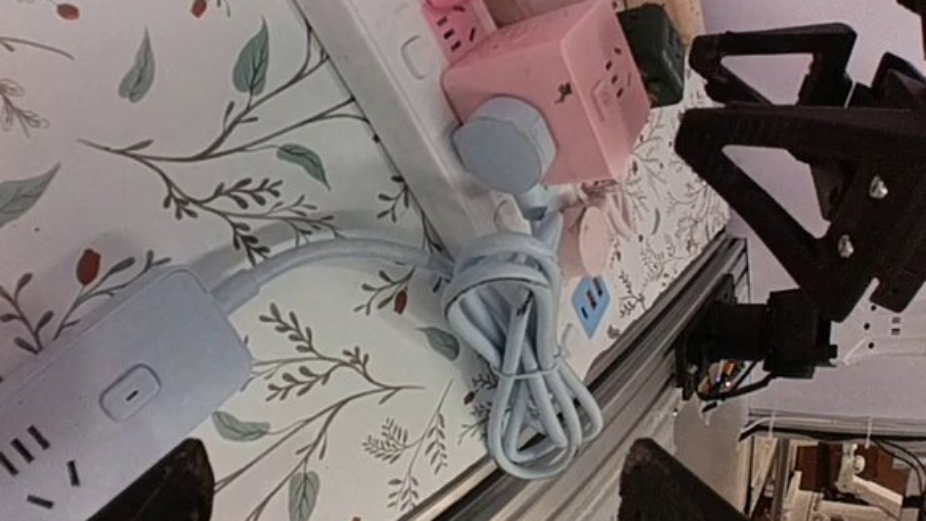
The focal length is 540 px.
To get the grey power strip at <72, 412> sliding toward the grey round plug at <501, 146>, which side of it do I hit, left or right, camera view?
left

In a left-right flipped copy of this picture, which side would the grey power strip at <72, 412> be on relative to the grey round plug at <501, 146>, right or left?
right

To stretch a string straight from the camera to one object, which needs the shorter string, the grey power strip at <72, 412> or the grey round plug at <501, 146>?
the grey power strip

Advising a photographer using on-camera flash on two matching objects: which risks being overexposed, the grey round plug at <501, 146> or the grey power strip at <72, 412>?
the grey power strip

